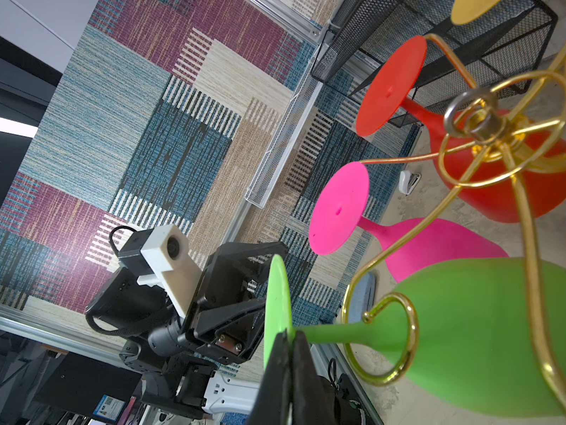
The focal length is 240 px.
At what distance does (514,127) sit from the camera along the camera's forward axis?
0.11 metres

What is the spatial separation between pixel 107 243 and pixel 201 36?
595mm

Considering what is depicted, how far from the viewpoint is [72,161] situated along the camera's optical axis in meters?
0.64

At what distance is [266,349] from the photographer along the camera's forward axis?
0.424ft

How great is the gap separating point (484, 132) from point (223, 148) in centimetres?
66.5

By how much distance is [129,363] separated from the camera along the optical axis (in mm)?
308

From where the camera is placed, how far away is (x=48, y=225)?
25.30 inches

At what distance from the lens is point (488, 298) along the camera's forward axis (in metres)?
0.12

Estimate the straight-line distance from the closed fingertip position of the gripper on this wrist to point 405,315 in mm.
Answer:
71

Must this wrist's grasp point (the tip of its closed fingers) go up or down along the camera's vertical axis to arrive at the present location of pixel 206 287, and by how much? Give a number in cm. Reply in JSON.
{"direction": "down", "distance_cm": 2.2}

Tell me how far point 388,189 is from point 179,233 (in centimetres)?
73.9

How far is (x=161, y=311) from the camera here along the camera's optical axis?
281 mm

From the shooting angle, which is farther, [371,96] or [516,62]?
[516,62]

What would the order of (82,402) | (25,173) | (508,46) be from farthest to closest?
(82,402) > (25,173) > (508,46)

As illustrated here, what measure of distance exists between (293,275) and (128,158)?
57.5cm

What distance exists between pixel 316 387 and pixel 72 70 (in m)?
0.86

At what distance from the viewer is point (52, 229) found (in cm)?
64.5

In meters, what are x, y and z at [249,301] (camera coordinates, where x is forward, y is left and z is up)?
(0.216, 0.029, -0.074)

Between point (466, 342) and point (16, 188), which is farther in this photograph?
point (16, 188)

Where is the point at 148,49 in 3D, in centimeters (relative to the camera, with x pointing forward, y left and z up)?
(64.2, 35.8, 40.7)

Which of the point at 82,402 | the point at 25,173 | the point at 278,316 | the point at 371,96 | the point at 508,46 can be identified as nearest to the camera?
the point at 278,316

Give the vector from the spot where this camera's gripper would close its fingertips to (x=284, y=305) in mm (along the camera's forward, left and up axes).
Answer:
(6, 1, 13)

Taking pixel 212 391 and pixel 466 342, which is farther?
pixel 212 391

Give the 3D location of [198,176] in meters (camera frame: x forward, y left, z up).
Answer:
(0.698, 0.244, 0.097)

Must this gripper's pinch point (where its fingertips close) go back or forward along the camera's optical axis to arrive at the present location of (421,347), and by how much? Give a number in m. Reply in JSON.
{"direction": "forward", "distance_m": 0.026}

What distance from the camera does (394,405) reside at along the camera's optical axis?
449 millimetres

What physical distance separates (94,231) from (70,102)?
31.6 cm
